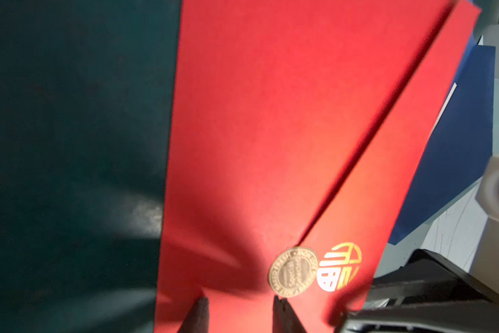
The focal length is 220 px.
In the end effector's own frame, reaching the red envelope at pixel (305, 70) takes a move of 19 mm to the right, 86 mm up and 15 mm forward.
